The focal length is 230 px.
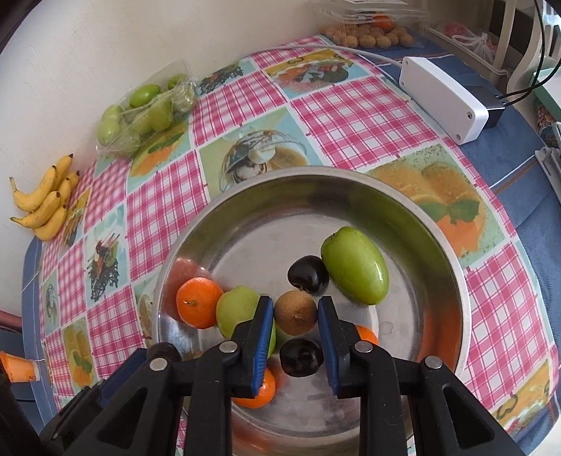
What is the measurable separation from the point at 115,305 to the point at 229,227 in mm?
183

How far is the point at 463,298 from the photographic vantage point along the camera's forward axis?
0.351ft

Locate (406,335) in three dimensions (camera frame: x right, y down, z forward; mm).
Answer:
(90, 77, 136)

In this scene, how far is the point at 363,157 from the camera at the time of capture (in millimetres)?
199

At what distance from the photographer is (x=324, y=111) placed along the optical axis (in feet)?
0.758

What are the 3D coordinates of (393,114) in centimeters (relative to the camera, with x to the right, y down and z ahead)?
(11.9, -12.5, 20.9)

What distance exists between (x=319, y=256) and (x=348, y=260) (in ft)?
0.130

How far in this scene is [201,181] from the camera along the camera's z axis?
0.239 m

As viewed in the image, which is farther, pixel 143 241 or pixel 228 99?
pixel 228 99

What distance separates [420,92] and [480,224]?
16.0cm

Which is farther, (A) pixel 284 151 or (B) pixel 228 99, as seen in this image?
(B) pixel 228 99

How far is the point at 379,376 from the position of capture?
57 millimetres

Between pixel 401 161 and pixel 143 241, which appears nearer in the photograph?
pixel 401 161

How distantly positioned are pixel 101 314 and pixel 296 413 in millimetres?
261

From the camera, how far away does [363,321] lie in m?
0.151

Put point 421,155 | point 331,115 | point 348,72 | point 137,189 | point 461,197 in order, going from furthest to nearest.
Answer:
point 137,189 → point 348,72 → point 331,115 → point 421,155 → point 461,197

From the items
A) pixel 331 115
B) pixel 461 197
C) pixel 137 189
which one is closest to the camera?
pixel 461 197

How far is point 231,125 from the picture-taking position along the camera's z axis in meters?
0.257

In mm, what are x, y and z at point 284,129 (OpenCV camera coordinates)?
(4, -106, 234)

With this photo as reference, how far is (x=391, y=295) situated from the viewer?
0.493 feet

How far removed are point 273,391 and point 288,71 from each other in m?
0.371

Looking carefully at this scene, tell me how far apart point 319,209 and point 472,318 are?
6.10 inches

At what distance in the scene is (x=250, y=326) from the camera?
9.5 cm
